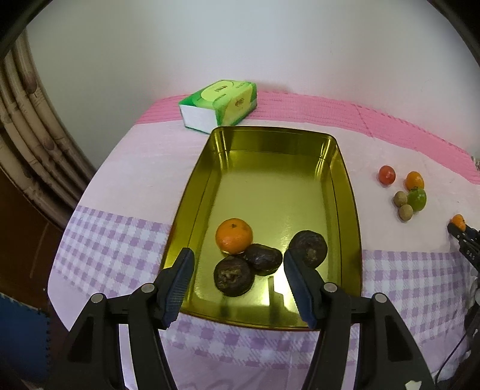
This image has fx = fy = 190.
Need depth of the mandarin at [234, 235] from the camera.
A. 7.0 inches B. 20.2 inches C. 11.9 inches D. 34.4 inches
A.
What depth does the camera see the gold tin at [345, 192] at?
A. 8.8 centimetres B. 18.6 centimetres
B.
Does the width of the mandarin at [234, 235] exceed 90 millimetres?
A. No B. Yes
A.
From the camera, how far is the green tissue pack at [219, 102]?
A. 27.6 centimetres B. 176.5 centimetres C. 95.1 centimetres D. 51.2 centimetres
A.
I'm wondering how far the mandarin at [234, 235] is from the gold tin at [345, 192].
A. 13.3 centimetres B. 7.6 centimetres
A.
